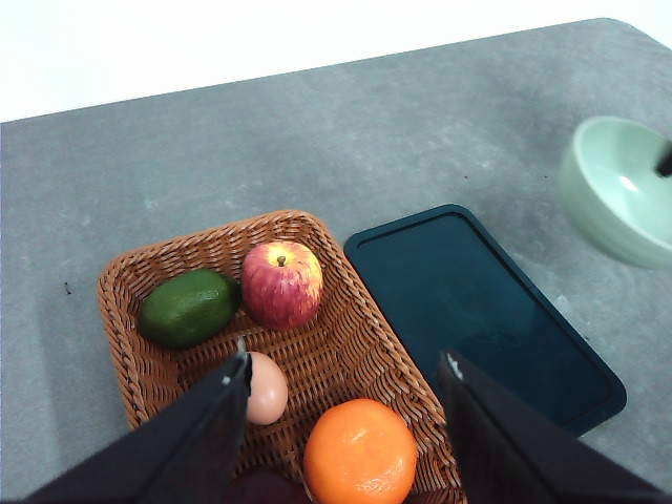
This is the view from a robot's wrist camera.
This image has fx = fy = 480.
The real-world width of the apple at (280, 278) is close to 6.7 centimeters.
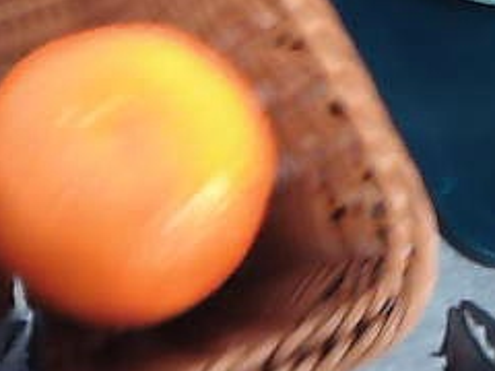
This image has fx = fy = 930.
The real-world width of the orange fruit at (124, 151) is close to 7.4 centimeters.
